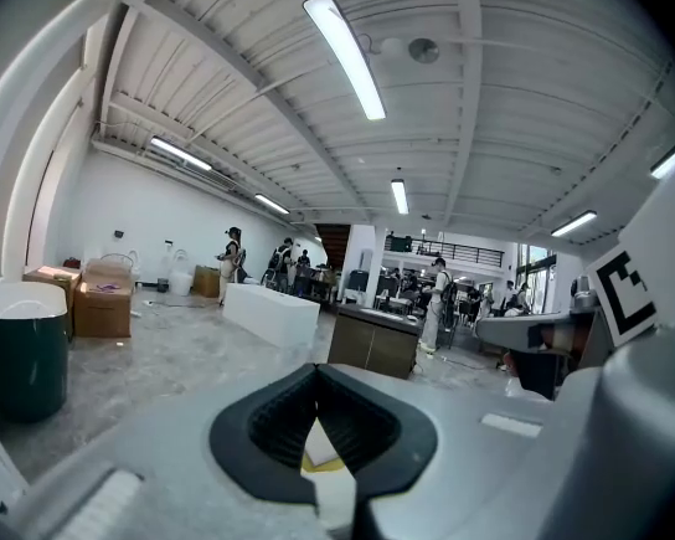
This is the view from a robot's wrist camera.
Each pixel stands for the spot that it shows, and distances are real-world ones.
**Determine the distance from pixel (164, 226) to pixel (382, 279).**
About 510.3 cm, straight-line.

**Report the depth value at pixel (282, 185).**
Estimated at 380.6 cm.

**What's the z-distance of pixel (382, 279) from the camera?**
Close to 469.0 cm.

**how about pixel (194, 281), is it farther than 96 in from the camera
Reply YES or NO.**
YES

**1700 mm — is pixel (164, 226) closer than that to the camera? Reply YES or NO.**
NO

